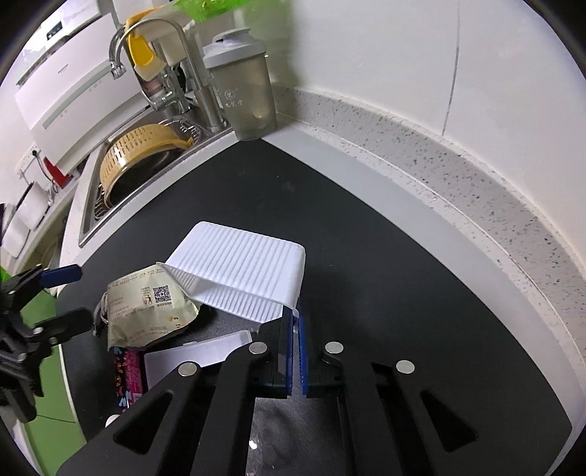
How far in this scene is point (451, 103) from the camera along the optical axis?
0.438 feet

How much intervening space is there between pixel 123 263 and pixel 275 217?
0.205 m

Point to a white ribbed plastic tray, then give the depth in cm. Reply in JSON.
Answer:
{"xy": [242, 271], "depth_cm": 10.3}

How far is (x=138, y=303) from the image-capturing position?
5.44 inches

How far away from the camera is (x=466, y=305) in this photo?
0.144 m

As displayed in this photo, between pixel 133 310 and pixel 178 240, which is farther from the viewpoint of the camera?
pixel 178 240

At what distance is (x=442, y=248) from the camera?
6.88 inches

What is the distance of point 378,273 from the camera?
6.85 inches

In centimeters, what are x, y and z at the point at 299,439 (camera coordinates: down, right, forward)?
(13.3, 0.3, 11.5)

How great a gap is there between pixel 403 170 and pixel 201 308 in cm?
25.6

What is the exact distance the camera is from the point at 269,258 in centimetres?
10.9

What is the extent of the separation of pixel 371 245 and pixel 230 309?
0.126m

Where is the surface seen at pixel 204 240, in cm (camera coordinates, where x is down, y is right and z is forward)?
(-0.4, -4.9, 11.5)

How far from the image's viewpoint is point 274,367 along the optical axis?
73 mm

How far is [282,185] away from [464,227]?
0.204m

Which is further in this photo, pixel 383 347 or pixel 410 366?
pixel 383 347

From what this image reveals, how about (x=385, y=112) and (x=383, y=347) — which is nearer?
(x=383, y=347)

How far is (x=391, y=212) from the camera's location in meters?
0.204
